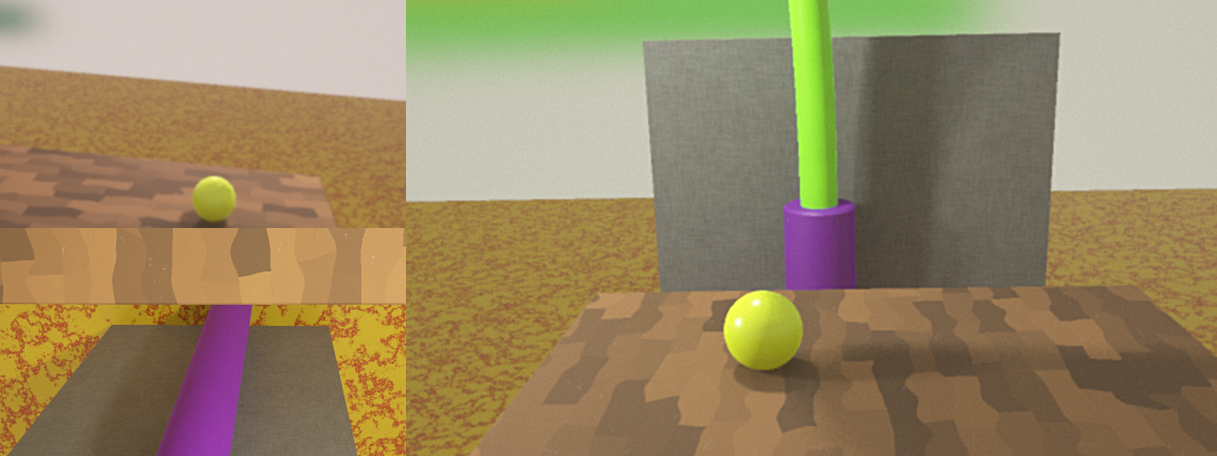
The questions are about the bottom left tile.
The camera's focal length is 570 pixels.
Q1. If I'm looking through this camera, how far away is the surface at (395, 233)?
A1. about 409 millimetres

Q2. Verify: the surface at (94, 452) has smaller depth from the camera than the surface at (41, 299). Answer yes or no.
A2. no

Q3. So how far away from us is the surface at (199, 233) in this picture?
A3. about 426 millimetres

Q4. Please report how much more distance separates the camera from the surface at (289, 452) than from the surface at (292, 266).
A4. about 436 millimetres

Q5. What is the direct line distance between the surface at (292, 266) and the surface at (41, 299)?
A5. about 200 millimetres

